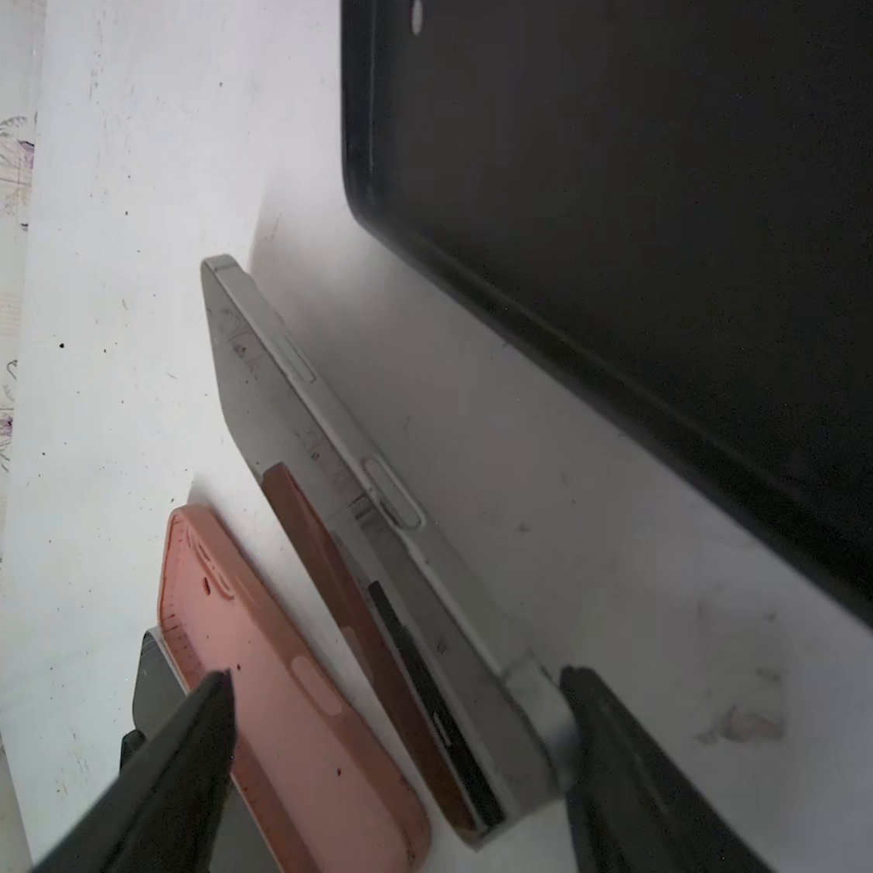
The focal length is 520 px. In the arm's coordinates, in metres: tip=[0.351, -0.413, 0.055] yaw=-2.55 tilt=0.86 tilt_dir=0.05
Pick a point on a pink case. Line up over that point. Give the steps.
Pink case: at (286, 709)
Spot straight below the gripper: (517, 623)
Gap right in the picture ≈ -0.095 m
Gap up in the picture ≈ -0.061 m
Picture right, in the arm's axes = (cos(yaw), sin(yaw)) = (cos(-2.55), sin(-2.55)) = (-0.830, -0.558)
Picture up, in the arm's axes = (-sin(yaw), cos(yaw)) = (0.558, -0.830)
Move = gap right * picture right + gap up * picture up = -0.095 * (-0.830, -0.558) + (-0.061) * (0.558, -0.830) = (0.045, 0.104) m
Target = tip + move = (0.351, -0.413) + (0.045, 0.104) = (0.396, -0.309) m
Distance to move = sqrt(0.045^2 + 0.104^2) = 0.113 m
Lined up already (within 0.02 m)? 0.113 >= 0.02, so no
